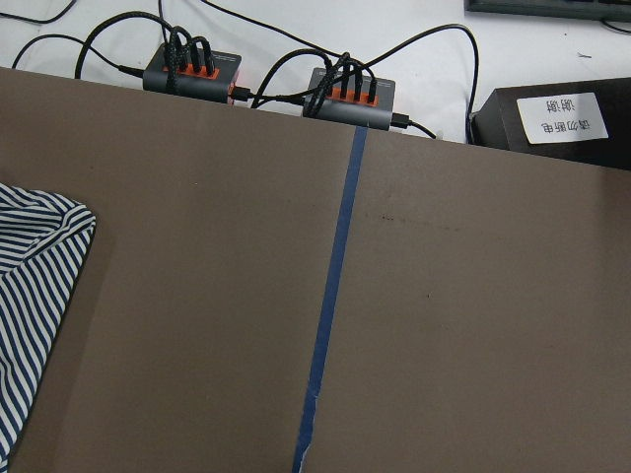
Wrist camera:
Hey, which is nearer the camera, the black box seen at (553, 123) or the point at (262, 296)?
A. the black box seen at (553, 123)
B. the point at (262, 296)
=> B
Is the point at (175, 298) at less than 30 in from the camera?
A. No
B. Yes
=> B
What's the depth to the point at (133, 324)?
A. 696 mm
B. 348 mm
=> B
